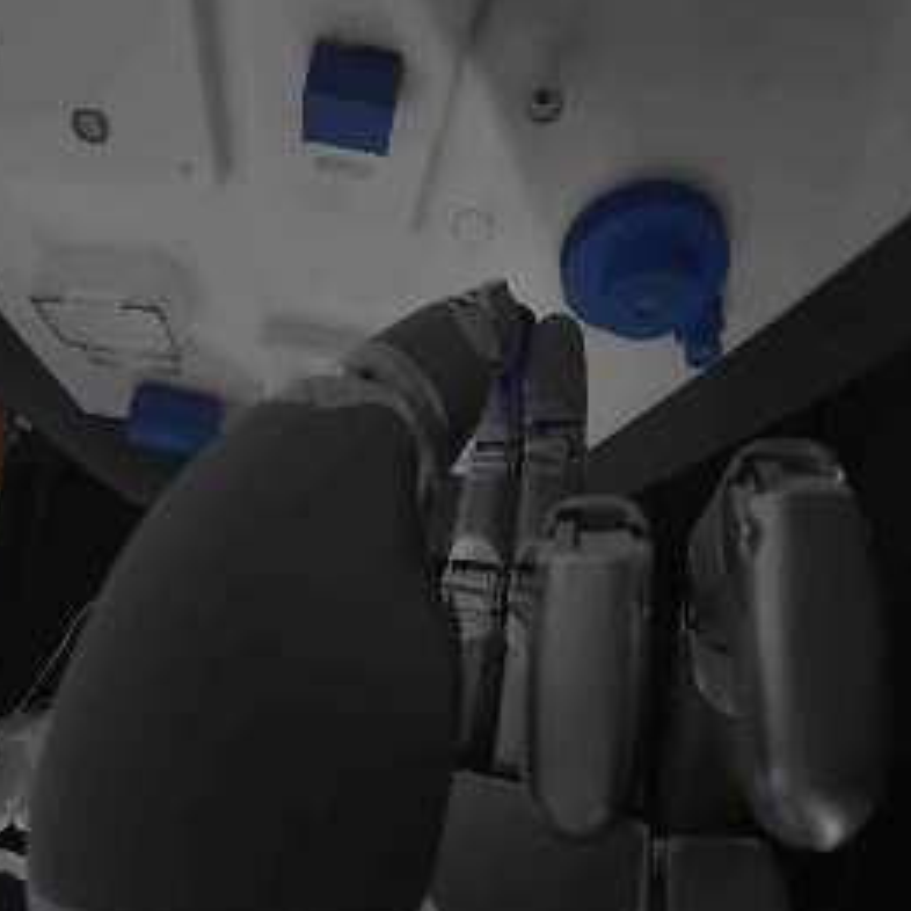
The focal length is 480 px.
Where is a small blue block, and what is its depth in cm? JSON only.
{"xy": [349, 99], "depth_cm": 9.1}
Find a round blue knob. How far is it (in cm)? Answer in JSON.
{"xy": [645, 262], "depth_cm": 13.1}
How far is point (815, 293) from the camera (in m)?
0.141
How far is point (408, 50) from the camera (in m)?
0.094
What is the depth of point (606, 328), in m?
0.163
